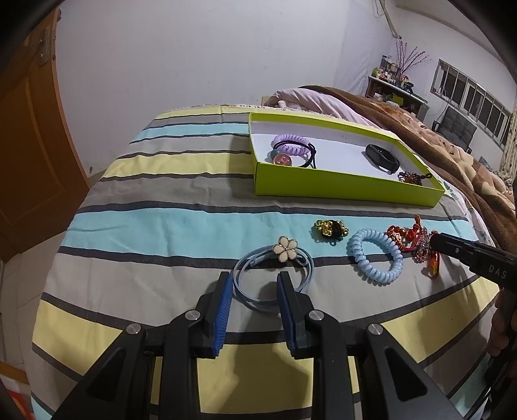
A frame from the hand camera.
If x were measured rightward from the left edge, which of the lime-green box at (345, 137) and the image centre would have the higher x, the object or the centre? The object.
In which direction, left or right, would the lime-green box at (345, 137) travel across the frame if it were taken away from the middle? Right.
